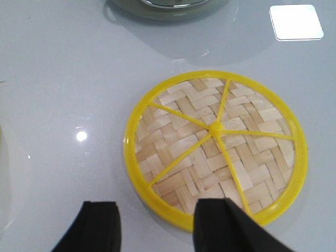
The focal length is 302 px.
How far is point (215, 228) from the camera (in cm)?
9.5
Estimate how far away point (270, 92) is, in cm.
40.4
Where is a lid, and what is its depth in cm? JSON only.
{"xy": [215, 148], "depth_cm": 34.7}
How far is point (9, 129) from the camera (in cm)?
41.4
